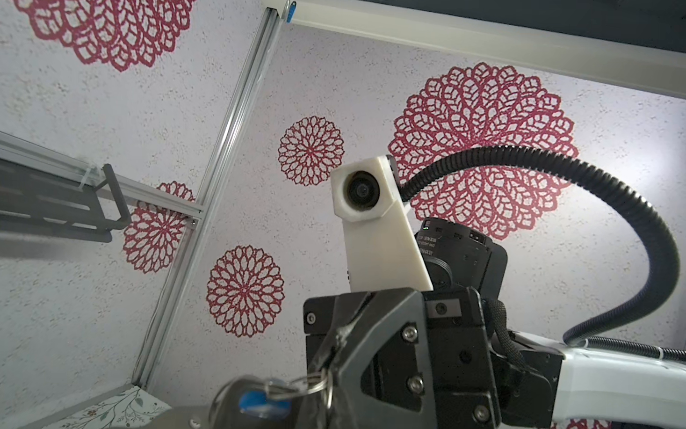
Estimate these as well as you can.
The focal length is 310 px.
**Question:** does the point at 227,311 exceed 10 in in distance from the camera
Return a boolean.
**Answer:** true

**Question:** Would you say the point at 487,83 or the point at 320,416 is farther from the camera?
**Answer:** point at 487,83

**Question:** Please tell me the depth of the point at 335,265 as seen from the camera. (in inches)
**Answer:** 28.7

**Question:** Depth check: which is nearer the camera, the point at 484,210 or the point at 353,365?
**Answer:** point at 353,365

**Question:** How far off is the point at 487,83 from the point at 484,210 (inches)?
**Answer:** 10.4

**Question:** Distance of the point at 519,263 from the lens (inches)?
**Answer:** 26.1

